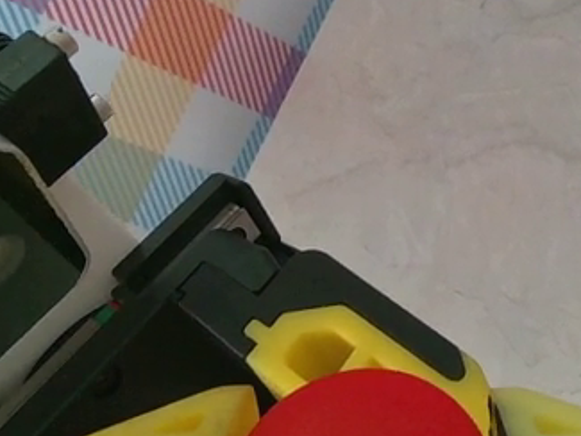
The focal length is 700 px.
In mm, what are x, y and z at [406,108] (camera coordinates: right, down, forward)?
(103, -97, 609)

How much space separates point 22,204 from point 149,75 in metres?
0.68

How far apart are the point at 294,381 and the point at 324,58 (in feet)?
2.10

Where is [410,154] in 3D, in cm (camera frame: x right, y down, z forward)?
(10.2, -5.4, 59.0)

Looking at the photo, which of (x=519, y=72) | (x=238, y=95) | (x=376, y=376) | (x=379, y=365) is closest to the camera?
(x=376, y=376)

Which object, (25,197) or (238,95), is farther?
(238,95)

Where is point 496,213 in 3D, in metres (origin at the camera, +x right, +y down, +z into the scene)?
(0.150, -0.003, 0.501)

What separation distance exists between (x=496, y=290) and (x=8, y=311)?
0.41m

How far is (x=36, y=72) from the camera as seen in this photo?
0.10 meters

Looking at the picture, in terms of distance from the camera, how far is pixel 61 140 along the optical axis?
10.7cm

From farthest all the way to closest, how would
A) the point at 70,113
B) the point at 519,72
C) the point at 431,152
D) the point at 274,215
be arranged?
the point at 274,215 > the point at 431,152 > the point at 519,72 > the point at 70,113

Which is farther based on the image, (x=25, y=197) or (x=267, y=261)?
(x=267, y=261)

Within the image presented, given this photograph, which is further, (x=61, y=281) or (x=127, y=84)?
(x=127, y=84)

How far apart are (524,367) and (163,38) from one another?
19.63 inches

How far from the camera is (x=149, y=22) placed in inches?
28.73

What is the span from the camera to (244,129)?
0.83 metres

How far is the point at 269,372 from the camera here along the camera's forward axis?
12.7cm

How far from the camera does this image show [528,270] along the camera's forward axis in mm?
467

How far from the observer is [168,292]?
0.14 m

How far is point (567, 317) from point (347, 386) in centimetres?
39.2

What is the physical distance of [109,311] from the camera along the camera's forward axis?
15.5 cm

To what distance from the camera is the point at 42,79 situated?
99 mm

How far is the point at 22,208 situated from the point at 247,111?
73.1 centimetres
